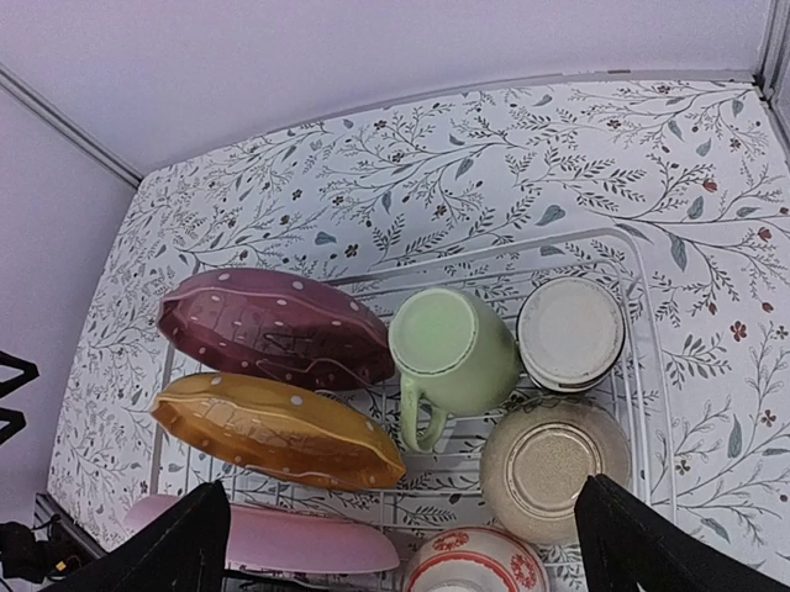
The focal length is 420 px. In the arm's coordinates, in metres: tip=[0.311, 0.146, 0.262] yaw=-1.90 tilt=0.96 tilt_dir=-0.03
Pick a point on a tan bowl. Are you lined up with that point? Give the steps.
Tan bowl: at (541, 453)
Spot straight below the gripper: (508, 488)
Offset right in the image ≈ 0.021 m
Offset up in the image ≈ 0.019 m
Image right, in the arm's axes = (cos(yaw), sin(yaw)) = (cos(-1.90), sin(-1.90)) = (-0.323, -0.946)
Image up, in the arm's axes = (-sin(yaw), cos(yaw)) = (0.946, -0.323)
Move = offset right * image right + offset up * image up = 0.021 * (-0.323, -0.946) + 0.019 * (0.946, -0.323) = (0.011, -0.026) m
Target = tip + move = (0.311, 0.146) + (0.011, -0.026) = (0.322, 0.120) m
Length of the move = sqrt(0.011^2 + (-0.026)^2) = 0.028 m
Lined up (within 0.02 m)? 0.028 >= 0.02, so no
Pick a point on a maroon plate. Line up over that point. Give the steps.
Maroon plate: at (264, 323)
Spot straight below the gripper: (508, 488)
Offset right in the image ≈ -0.173 m
Offset up in the image ≈ 0.128 m
Image right, in the arm's axes = (cos(yaw), sin(yaw)) = (cos(-1.90), sin(-1.90)) = (-0.323, -0.946)
Image up, in the arm's axes = (-sin(yaw), cos(yaw)) = (0.946, -0.323)
Move = offset right * image right + offset up * image up = -0.173 * (-0.323, -0.946) + 0.128 * (0.946, -0.323) = (0.177, 0.122) m
Target = tip + move = (0.311, 0.146) + (0.177, 0.122) = (0.488, 0.268) m
Length of the move = sqrt(0.177^2 + 0.122^2) = 0.215 m
Lined up before moving (within 0.02 m)? 0.215 >= 0.02, so no
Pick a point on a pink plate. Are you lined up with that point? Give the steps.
Pink plate: at (278, 539)
Spot straight below the gripper: (508, 488)
Offset right in the image ≈ -0.107 m
Offset up in the image ≈ -0.026 m
Image right, in the arm's axes = (cos(yaw), sin(yaw)) = (cos(-1.90), sin(-1.90)) = (-0.323, -0.946)
Image up, in the arm's axes = (-sin(yaw), cos(yaw)) = (0.946, -0.323)
Move = offset right * image right + offset up * image up = -0.107 * (-0.323, -0.946) + (-0.026) * (0.946, -0.323) = (0.010, 0.110) m
Target = tip + move = (0.311, 0.146) + (0.010, 0.110) = (0.321, 0.256) m
Length of the move = sqrt(0.010^2 + 0.110^2) = 0.110 m
Lined up (within 0.02 m)? 0.110 >= 0.02, so no
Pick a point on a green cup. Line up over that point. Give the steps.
Green cup: at (453, 350)
Spot straight below the gripper: (508, 488)
Offset right in the image ≈ -0.019 m
Offset up in the image ≈ 0.080 m
Image right, in the arm's axes = (cos(yaw), sin(yaw)) = (cos(-1.90), sin(-1.90)) = (-0.323, -0.946)
Image up, in the arm's axes = (-sin(yaw), cos(yaw)) = (0.946, -0.323)
Move = offset right * image right + offset up * image up = -0.019 * (-0.323, -0.946) + 0.080 * (0.946, -0.323) = (0.082, -0.008) m
Target = tip + move = (0.311, 0.146) + (0.082, -0.008) = (0.393, 0.138) m
Length of the move = sqrt(0.082^2 + (-0.008)^2) = 0.082 m
Lined up before moving (within 0.02 m)? 0.082 >= 0.02, so no
